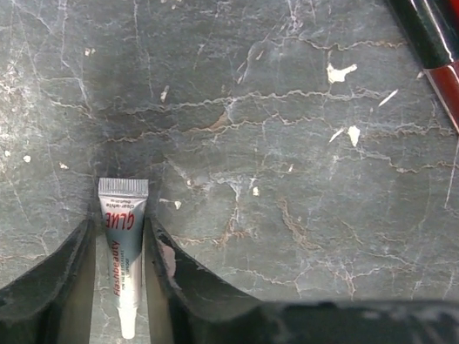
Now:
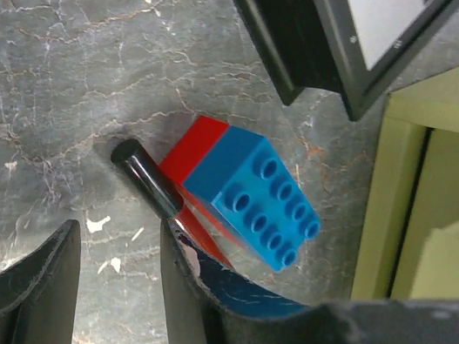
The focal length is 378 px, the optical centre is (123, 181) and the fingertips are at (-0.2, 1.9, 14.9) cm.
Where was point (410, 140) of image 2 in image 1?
out of view
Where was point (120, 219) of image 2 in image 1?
[369, 71]
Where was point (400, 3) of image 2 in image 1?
out of view
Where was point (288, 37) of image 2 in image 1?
out of view
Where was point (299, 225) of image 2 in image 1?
out of view
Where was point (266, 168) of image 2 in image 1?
out of view
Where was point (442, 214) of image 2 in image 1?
out of view
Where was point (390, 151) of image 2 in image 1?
out of view
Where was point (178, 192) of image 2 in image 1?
out of view
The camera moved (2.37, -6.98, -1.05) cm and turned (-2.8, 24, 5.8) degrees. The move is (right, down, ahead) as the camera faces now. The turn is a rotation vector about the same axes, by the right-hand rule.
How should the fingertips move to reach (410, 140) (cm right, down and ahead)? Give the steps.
In image 1: out of view, so can't triangulate
Depth ≈ 22.4 cm
Right of the camera ≈ 17.3 cm
Down from the camera ≈ -2.5 cm
From the fingertips = (right, down, depth) - fingertips = (17.3, -2.5, 22.4) - (-0.2, 1.9, 14.9) = (17.5, -4.4, 7.5) cm
Would the fingertips close on that exact spot? no
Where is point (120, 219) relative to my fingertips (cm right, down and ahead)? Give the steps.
In image 1: (369, 71)
Lens distortion: small
Corrected for the turn = (369, 71) rotated by (2.8, -24, -5.8) degrees = (175, 55)
Parallax in y = 55 - 219 = -164 px
Pixels from centre = 55 - 181 = -126 px
Depth = (focal length * move down - pixels from centre * move ahead) / parallax = (378 * (-6.98) - (-126) * (-1.05)) / (-164) = (-2638.44 - 132.3) / (-164) = -2770.74 / (-164) = 16.9 cm
Right of the camera = (x - centre x) * depth / focal length = (120 - 123) * 16.9 / 378 = -0.1 cm
Down from the camera = (y - centre y) * depth / focal length = (219 - 181) * 16.9 / 378 = 1.7 cm
From the fingertips = (right, down, depth) - fingertips = (-0.1, 1.7, 16.9) - (-0.2, 1.9, 14.9) = (0.1, -0.2, 2.0) cm
Would the fingertips close on that exact spot? maybe
